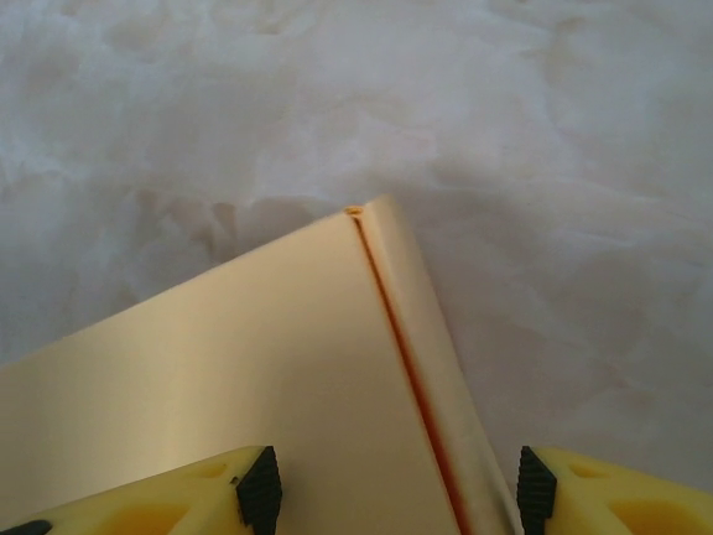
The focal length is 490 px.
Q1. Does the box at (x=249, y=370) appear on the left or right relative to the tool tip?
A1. Left.

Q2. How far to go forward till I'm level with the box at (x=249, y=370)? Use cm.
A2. Around 2 cm.

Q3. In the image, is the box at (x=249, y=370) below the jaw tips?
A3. No.

